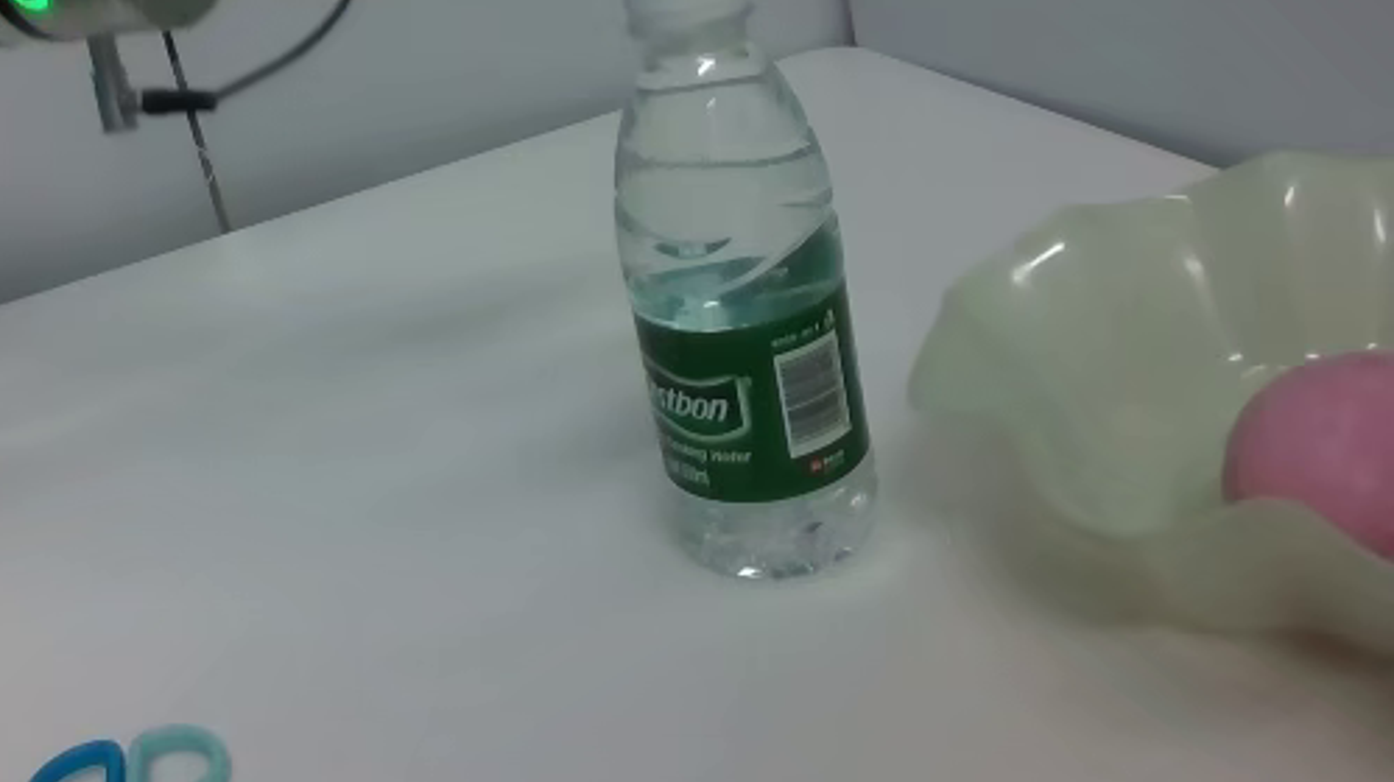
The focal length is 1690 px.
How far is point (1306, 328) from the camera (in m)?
0.51
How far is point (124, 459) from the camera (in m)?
0.64
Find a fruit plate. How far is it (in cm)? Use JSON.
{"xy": [1118, 336], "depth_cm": 51.1}
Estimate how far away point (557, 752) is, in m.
0.43
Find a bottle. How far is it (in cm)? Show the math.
Position in the image: (727, 216)
Opposite edges: (623, 275), (838, 239)
Apparent size = sqrt((838 - 623)^2 + (275 - 239)^2) = 218 px
Actual size ≈ 5.8 cm
Depth = focal length * actual size / apparent size = 1690 * 5.8 / 218 = 45.0 cm
